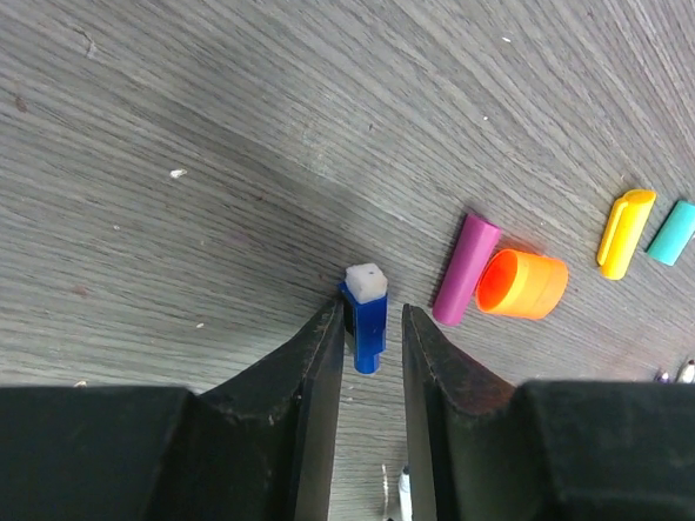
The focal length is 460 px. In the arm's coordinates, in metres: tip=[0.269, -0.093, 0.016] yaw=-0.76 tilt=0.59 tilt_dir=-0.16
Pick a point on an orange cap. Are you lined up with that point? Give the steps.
Orange cap: pixel (521, 284)
Where the gripper would land: (369, 311)
Gap right in the picture: about 0.057 m
Gap up in the picture: about -0.001 m
Picture right, in the arm's axes = (cos(yaw), sin(yaw)) = (cos(-0.76), sin(-0.76)) = (0.725, -0.689)
Picture up, in the arm's axes = (-sin(yaw), cos(yaw)) = (0.689, 0.725)
Move = gap right * picture right + gap up * picture up = 0.057 * (0.725, -0.689) + (-0.001) * (0.689, 0.725) = (0.041, -0.040) m
New position = tip + move = (0.269, -0.093) + (0.041, -0.040) = (0.310, -0.133) m
Distance to move = sqrt(0.041^2 + (-0.040)^2) = 0.057 m
Lined up (within 0.02 m)? 0.057 >= 0.02, so no
